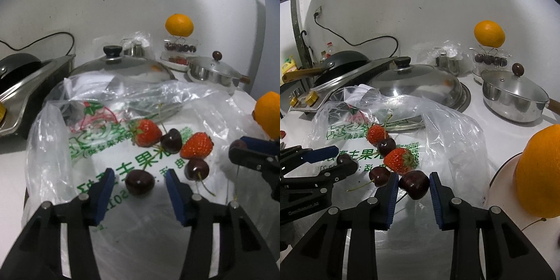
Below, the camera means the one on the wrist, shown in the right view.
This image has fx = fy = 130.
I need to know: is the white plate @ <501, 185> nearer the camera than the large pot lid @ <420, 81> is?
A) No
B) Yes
B) Yes
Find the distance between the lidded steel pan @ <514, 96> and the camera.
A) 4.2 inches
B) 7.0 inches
B) 7.0 inches
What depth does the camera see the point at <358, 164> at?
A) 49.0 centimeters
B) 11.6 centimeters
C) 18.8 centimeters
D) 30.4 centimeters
C) 18.8 centimeters
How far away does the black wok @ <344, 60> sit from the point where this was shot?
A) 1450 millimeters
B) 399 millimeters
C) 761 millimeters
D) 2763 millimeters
B) 399 millimeters
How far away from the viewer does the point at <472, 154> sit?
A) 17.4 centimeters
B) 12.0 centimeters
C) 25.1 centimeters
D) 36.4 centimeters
B) 12.0 centimeters
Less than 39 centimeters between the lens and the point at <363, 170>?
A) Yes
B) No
A) Yes
